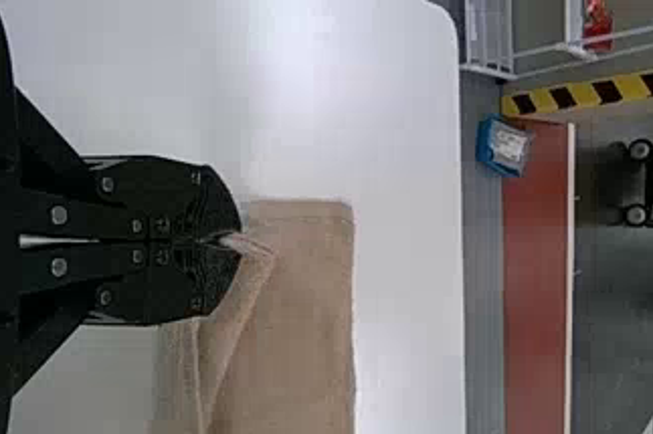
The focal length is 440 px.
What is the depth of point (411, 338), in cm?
54.8
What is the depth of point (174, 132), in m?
0.344
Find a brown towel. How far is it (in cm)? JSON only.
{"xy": [253, 426], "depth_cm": 39.5}
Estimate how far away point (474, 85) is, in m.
2.002
